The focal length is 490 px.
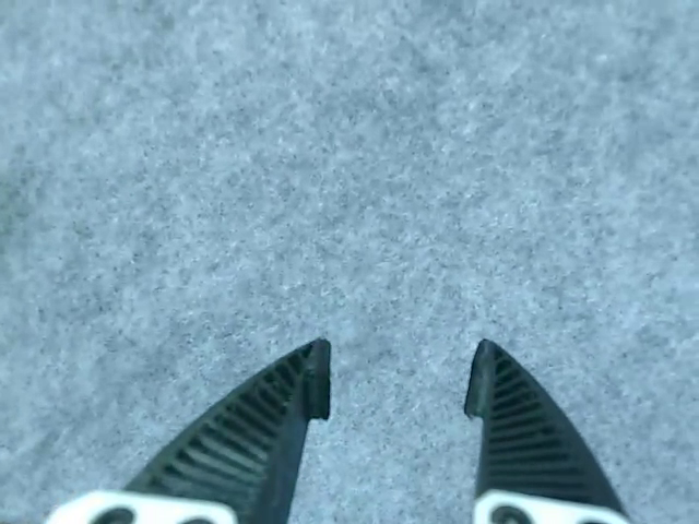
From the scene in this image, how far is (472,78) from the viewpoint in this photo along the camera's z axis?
0.155 metres

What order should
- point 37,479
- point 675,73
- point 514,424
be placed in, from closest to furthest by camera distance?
point 514,424 → point 675,73 → point 37,479

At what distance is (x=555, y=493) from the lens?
0.260 feet

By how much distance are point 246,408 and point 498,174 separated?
10.7cm

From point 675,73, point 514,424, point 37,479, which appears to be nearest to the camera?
point 514,424

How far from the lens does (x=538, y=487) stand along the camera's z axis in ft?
0.265

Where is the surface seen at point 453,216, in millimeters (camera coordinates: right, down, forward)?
(29, -15, 161)

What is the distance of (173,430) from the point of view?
6.92 inches

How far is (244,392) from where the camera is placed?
104 mm

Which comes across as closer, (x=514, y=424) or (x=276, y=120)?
(x=514, y=424)

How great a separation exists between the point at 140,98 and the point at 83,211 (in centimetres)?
4.3

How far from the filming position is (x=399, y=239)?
163 millimetres

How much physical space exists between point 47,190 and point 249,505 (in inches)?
5.59

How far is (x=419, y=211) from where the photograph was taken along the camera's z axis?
16.2 cm

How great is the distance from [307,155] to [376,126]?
0.080 feet

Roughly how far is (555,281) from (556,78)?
0.064m

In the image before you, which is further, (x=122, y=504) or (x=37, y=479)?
(x=37, y=479)

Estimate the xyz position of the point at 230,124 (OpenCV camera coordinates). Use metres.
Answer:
(-0.044, -0.045, 0.162)

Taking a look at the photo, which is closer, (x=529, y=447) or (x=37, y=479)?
(x=529, y=447)

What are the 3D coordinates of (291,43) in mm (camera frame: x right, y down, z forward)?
(-23, -70, 158)

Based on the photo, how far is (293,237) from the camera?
0.165 m

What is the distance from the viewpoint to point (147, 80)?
0.162m

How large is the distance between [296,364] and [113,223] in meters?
0.094
